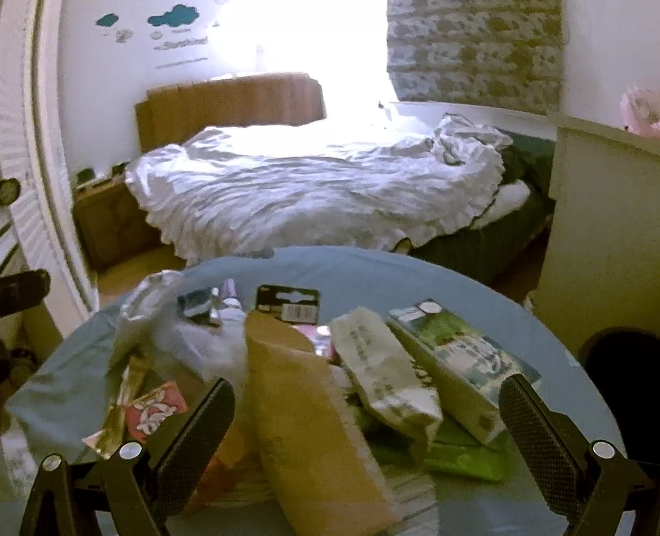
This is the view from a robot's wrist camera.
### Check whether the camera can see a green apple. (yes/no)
No.

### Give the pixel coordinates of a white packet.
(387, 373)

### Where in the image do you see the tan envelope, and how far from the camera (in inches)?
(308, 447), 5.4 inches

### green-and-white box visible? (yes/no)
Yes.

